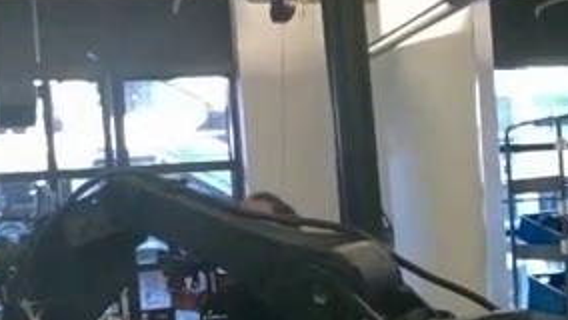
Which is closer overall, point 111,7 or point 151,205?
point 151,205

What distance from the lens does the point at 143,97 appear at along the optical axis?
4696 millimetres

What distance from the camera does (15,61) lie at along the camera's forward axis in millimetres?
4431

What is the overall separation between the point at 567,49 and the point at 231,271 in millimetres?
5635

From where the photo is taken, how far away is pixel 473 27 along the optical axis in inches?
187.90

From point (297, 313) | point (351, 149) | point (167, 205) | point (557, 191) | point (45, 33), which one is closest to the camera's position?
point (297, 313)

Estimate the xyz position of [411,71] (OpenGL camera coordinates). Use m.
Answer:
(0.919, 0.637, -4.970)

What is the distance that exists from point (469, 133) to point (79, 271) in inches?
174.42

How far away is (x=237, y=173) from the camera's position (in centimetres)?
475.4

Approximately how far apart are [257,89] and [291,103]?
10.35 inches

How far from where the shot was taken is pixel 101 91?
4526 mm

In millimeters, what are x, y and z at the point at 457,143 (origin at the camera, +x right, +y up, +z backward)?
(1210, 106, -4739)

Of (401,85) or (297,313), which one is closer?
(297,313)

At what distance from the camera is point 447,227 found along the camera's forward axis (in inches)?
185.17

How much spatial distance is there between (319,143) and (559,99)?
2.03 meters

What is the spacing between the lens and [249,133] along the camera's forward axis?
4.69m

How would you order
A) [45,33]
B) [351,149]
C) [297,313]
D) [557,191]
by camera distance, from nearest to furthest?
[297,313]
[351,149]
[45,33]
[557,191]

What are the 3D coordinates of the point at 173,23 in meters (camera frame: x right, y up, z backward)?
(-0.811, 0.975, -4.779)

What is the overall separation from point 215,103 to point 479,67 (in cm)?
187.4

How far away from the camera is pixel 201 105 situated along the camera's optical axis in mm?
4778

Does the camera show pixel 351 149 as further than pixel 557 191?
No

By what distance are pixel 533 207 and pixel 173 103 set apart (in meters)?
2.80

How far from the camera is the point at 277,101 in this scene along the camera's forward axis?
15.547ft
